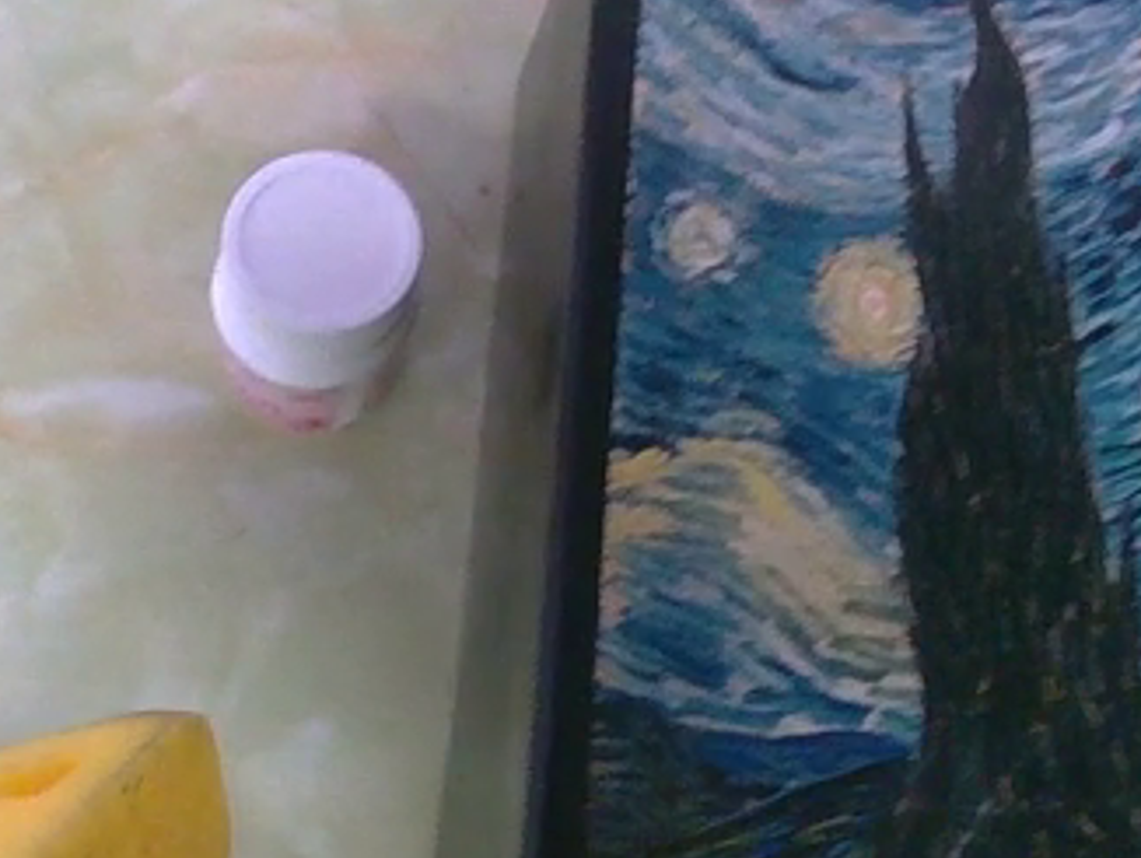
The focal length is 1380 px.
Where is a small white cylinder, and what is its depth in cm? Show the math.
Position in the image: (320, 260)
Endpoints: (214, 270), (409, 309)
Span in pixels = √((409 − 214)² + (309 − 270)²) = 199 px
Physical span ≈ 2.5 cm
Depth = focal length × physical span ÷ span in pixels = 1380 × 2.5 ÷ 199 = 17.3 cm
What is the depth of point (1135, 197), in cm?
17.4
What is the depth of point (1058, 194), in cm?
17.1
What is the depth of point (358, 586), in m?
0.21
